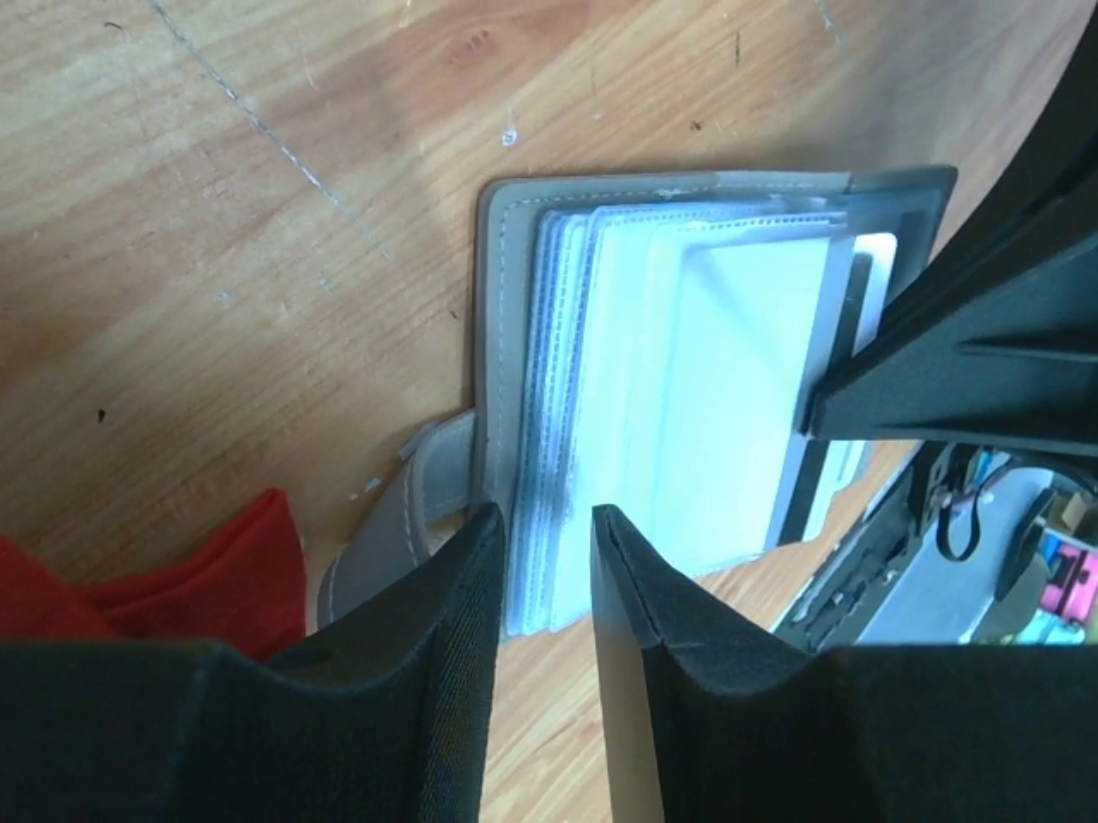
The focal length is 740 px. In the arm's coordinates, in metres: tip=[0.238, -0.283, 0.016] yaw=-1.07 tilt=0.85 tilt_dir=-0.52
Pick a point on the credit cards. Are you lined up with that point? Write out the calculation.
Credit cards: pixel (731, 386)
Where the gripper would land, going straight down: (536, 508)
Offset right in the image ≈ 0.048 m
Offset up in the image ≈ 0.016 m
Image right, in the arm's axes = (cos(yaw), sin(yaw)) = (cos(-1.07), sin(-1.07)) = (0.480, -0.877)
Image up, in the arm's axes = (-sin(yaw), cos(yaw)) = (0.877, 0.480)
Move = offset right × image right + offset up × image up = 0.048 × (0.480, -0.877) + 0.016 × (0.877, 0.480) = (0.037, -0.034) m
Goal = tip + move = (0.238, -0.283) + (0.037, -0.034) = (0.275, -0.317) m
Length of the move = √(0.037² + (-0.034)²) = 0.050 m
Lined up (within 0.02 m)? 0.050 ≥ 0.02, so no
